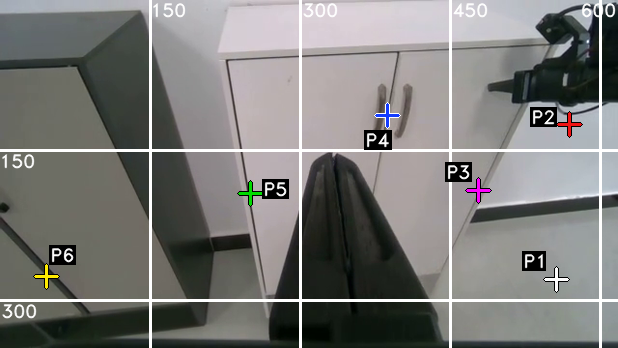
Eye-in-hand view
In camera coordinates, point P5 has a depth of 60.7 centimetres.
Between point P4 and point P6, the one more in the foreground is point P4.
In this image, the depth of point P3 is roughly 70.2 centimetres.
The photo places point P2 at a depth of 100.0 centimetres.
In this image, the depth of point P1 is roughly 106.9 centimetres.
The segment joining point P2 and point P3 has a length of 58.5 centimetres.
